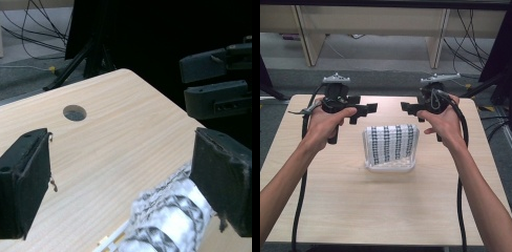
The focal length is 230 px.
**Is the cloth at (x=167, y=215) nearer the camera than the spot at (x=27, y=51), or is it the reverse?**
The cloth at (x=167, y=215)

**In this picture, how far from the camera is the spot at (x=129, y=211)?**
35.4 cm

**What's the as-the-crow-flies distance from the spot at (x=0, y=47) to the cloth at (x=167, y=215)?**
173.9 cm

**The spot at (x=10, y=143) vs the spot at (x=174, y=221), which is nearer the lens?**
The spot at (x=174, y=221)

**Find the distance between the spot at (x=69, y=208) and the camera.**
32.7 cm

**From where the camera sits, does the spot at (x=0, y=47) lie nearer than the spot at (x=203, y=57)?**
No

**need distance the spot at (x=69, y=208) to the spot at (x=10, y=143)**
15.3 cm

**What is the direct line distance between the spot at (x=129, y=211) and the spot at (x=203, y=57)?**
24.7 cm

